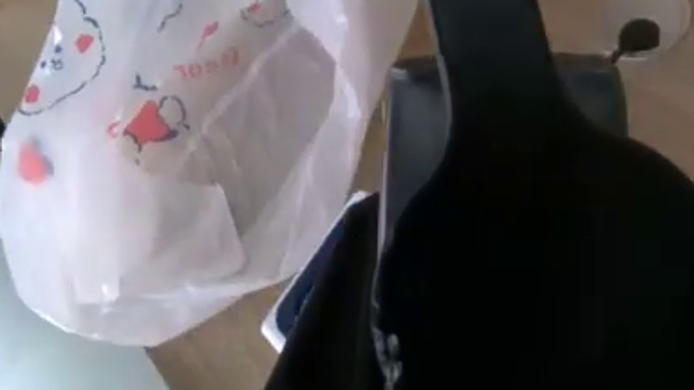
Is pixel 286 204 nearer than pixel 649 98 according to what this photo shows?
No

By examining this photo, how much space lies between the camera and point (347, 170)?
0.374 meters

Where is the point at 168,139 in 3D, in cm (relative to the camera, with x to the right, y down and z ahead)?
(-13.4, -4.1, 47.9)

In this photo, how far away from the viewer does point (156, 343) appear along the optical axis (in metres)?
0.425

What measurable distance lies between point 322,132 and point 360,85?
1.57 inches

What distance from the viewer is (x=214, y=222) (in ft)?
1.389

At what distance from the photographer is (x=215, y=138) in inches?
18.86

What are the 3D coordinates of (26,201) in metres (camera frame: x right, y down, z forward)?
(-0.198, 0.005, 0.398)

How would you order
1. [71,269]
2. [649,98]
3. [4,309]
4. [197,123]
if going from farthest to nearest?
[4,309] > [197,123] > [71,269] > [649,98]

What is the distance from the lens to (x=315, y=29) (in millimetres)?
431

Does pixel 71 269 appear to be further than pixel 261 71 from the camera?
No

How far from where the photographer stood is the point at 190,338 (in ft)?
1.372

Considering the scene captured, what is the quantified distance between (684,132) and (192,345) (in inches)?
13.41

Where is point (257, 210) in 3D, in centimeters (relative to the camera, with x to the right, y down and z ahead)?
(-6.0, 1.1, 41.7)

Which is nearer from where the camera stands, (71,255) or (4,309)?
(71,255)

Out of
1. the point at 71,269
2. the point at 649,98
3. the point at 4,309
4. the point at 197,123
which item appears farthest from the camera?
the point at 4,309

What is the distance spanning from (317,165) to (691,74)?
0.734 feet

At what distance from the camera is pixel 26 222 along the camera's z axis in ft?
1.301

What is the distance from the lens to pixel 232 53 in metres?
0.496

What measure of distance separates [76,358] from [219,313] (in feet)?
3.930

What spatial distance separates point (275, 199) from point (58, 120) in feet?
0.465

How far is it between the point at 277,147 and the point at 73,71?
5.30 inches

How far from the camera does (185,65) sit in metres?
0.484
